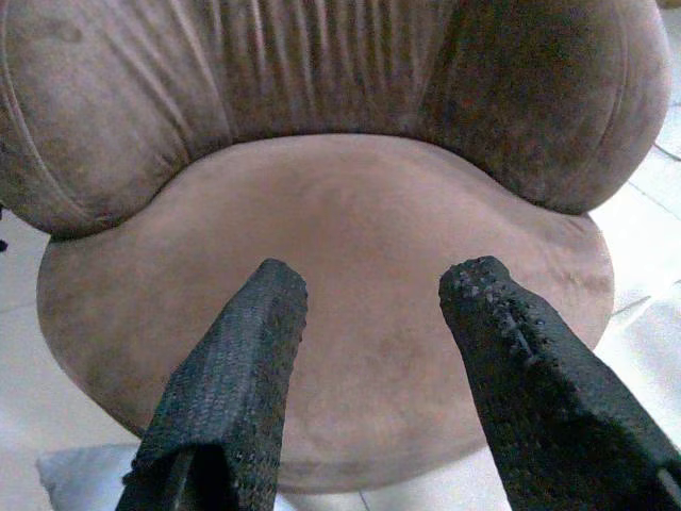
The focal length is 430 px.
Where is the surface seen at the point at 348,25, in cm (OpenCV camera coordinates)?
(1.3, -35.3, 65.5)

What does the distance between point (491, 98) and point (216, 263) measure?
469 mm

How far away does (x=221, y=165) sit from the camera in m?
0.685

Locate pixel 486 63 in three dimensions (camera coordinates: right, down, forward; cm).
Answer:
(21.8, -28.1, 62.8)

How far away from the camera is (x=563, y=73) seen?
1.824 feet

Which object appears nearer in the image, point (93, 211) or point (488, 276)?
point (488, 276)

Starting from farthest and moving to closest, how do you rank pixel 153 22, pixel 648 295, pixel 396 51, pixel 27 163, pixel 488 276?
pixel 648 295, pixel 396 51, pixel 153 22, pixel 27 163, pixel 488 276

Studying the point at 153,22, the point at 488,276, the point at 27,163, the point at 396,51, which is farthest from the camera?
the point at 396,51

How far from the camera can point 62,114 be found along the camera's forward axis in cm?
49.1

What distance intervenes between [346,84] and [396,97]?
0.088 m

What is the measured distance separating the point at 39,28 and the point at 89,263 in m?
0.275

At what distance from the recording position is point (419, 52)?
0.673 m

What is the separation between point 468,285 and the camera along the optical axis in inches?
3.62

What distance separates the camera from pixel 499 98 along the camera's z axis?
631 mm

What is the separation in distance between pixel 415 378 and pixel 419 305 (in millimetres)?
85

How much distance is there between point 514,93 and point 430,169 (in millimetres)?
163

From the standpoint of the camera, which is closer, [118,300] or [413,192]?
[118,300]

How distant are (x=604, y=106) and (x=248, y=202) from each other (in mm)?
486

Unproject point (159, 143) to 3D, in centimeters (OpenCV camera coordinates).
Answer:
(-26.6, -16.2, 62.4)

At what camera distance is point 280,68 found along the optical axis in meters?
0.673

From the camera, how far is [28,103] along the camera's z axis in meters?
0.467

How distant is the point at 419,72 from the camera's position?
2.263ft

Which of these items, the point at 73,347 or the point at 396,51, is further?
the point at 396,51
